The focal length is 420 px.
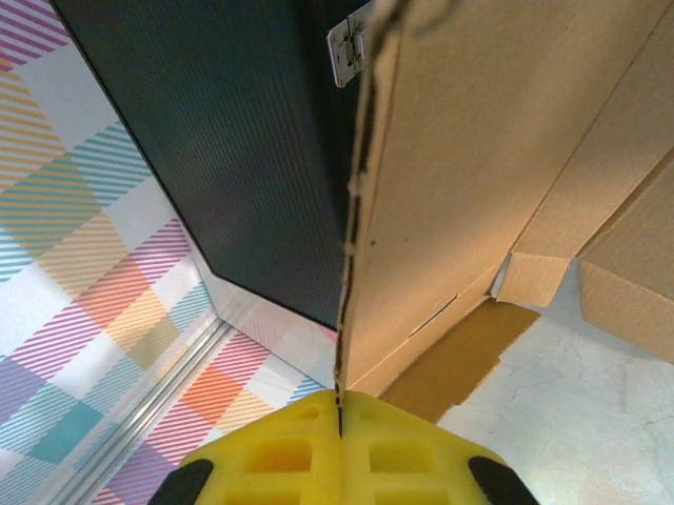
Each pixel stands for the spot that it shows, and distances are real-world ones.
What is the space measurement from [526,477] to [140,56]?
62.0cm

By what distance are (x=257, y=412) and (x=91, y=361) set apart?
0.317 m

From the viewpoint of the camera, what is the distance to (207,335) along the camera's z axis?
0.840 meters

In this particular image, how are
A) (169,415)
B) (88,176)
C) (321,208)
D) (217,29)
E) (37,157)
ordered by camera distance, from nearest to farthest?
1. (217,29)
2. (321,208)
3. (37,157)
4. (88,176)
5. (169,415)

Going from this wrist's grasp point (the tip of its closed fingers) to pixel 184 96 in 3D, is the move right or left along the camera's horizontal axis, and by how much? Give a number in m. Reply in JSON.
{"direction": "left", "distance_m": 0.090}

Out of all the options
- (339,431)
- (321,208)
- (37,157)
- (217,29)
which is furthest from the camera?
(37,157)

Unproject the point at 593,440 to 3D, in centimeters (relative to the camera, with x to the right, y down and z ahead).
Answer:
(24.3, 17.4, 38.2)

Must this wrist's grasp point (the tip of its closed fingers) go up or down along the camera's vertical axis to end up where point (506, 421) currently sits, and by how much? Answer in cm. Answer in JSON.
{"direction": "down", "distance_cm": 14.9}

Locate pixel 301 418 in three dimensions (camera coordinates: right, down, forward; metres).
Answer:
(-0.006, 0.031, 0.077)

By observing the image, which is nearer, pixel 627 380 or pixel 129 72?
pixel 129 72

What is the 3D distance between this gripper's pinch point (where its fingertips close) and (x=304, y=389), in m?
0.753

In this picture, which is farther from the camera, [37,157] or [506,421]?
[506,421]

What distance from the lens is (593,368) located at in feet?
1.029

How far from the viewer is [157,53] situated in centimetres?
23.3

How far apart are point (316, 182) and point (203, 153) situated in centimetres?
9.5

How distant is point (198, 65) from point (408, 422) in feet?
0.704

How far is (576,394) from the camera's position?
13.66 inches

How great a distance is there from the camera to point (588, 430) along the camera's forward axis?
0.377 m

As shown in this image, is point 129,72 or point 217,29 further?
point 129,72

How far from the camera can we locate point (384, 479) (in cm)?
5.8

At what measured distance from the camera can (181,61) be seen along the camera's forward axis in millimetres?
226

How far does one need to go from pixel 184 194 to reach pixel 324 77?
0.643ft

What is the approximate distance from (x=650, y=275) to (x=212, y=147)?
0.265 m

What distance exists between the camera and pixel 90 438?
2.205ft

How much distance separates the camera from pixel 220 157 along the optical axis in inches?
10.76

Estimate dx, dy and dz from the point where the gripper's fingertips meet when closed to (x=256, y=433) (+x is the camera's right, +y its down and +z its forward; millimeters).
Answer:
(-14, -4, -22)

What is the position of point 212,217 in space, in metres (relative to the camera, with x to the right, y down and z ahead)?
(-0.100, -0.031, 0.346)
